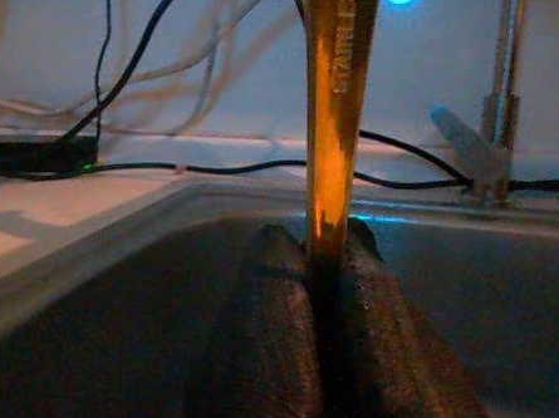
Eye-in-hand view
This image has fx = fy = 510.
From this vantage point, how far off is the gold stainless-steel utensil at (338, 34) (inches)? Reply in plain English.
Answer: I'd estimate 2.5 inches.
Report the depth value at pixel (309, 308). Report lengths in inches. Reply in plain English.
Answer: 2.8 inches or so.
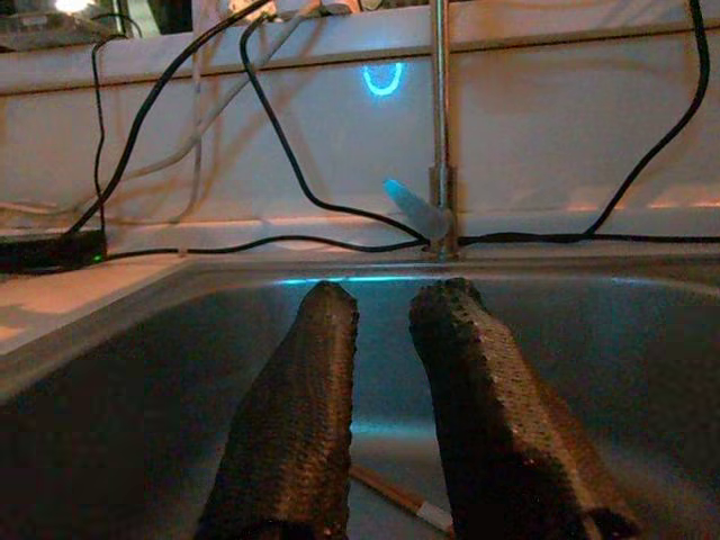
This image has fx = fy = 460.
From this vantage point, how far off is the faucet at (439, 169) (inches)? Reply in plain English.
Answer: I'd estimate 16.5 inches.
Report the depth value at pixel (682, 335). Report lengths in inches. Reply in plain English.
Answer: 13.4 inches or so.
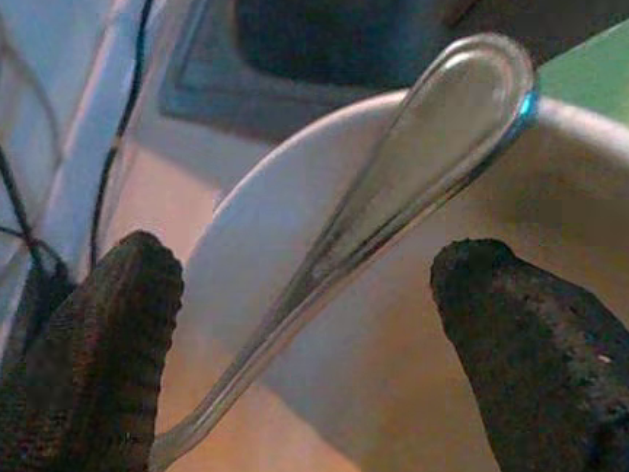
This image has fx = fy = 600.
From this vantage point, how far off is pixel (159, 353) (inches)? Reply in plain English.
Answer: I'd estimate 3.6 inches.
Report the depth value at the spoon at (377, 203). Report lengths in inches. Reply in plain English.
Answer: 3.9 inches or so.
